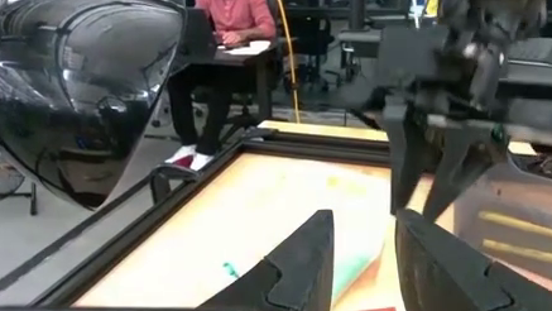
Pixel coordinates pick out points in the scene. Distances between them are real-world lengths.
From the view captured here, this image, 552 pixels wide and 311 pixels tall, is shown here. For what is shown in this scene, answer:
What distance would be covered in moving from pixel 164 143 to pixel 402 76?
2926 millimetres

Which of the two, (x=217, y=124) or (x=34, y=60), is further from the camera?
(x=217, y=124)

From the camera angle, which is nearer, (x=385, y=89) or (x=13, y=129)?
(x=13, y=129)

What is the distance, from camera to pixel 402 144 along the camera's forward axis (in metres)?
0.297

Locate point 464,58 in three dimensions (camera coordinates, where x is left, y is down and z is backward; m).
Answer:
(-0.129, -0.066, -0.266)

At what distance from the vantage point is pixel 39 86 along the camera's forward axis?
20.9 cm

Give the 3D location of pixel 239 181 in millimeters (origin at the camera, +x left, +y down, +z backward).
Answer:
(56, 41, -663)

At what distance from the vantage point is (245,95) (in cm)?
246.8

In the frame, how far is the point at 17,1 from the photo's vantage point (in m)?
0.207

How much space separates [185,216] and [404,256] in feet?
1.671

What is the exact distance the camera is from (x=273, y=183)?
647 millimetres

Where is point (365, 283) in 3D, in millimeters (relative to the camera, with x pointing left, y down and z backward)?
(-95, 136, -423)

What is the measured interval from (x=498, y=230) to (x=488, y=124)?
22.2cm

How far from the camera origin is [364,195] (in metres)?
0.594

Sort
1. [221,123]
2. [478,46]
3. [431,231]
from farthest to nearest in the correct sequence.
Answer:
[221,123]
[478,46]
[431,231]

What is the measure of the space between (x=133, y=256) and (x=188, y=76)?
2.170 metres

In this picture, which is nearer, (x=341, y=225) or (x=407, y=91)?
(x=407, y=91)

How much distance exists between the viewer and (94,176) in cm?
22.2

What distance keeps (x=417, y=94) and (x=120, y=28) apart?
0.648 ft

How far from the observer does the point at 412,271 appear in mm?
87

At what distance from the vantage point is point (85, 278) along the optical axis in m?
0.453

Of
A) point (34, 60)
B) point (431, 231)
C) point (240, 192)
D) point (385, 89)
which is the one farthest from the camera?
point (240, 192)

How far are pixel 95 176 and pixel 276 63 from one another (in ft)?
7.227
